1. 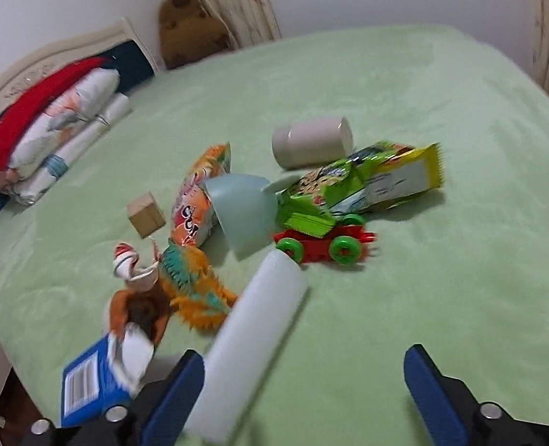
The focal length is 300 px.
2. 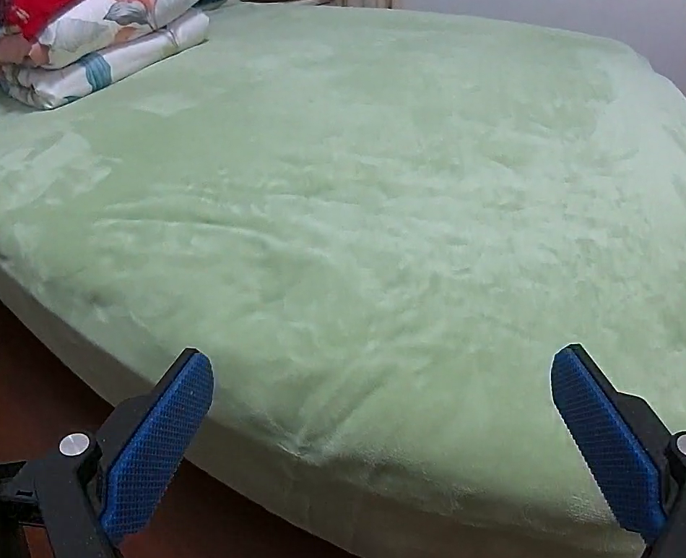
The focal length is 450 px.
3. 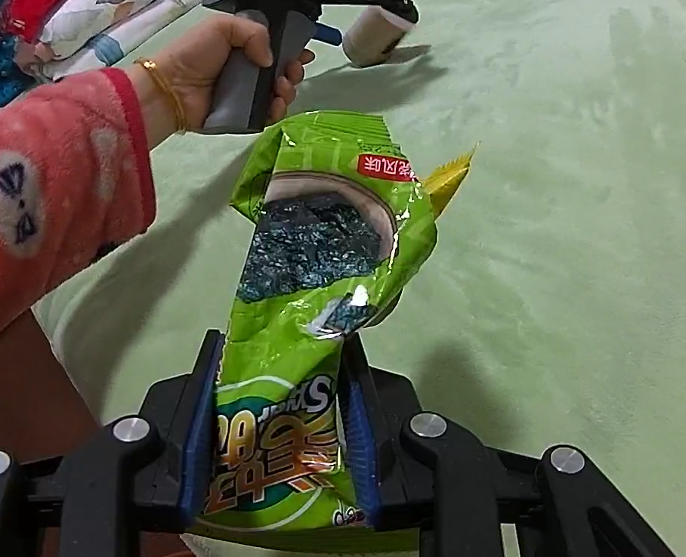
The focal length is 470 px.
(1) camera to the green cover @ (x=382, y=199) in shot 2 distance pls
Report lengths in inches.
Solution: Around 18.9 inches.
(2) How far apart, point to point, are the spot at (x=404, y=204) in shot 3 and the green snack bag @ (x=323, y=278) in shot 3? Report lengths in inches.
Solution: About 1.0 inches apart.
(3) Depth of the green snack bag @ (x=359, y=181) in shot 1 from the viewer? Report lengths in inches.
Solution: It's about 8.3 inches away.
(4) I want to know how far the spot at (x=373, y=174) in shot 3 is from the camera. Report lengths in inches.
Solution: Approximately 4.5 inches.
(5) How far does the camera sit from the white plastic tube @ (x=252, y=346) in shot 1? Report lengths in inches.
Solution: Roughly 5.9 inches from the viewpoint.
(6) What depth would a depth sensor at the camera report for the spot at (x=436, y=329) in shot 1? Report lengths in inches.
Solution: 5.5 inches.
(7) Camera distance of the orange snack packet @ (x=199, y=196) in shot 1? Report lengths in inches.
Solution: Estimated at 10.0 inches.
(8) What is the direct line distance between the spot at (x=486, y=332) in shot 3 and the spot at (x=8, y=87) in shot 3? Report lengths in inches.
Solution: Roughly 72.9 inches in a straight line.
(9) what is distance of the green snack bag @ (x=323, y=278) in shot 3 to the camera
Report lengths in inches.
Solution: That's 4.1 inches.
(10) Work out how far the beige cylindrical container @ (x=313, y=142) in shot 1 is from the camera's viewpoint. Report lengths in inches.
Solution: I'd estimate 11.4 inches.
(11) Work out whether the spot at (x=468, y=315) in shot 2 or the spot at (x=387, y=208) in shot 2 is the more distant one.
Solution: Probably the spot at (x=387, y=208) in shot 2.
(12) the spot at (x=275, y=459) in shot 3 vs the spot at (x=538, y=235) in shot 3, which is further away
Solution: The spot at (x=538, y=235) in shot 3 is more distant.
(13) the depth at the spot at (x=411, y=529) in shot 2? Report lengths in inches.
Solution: 12.2 inches.
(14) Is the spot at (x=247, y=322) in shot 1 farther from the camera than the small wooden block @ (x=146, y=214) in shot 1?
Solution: no
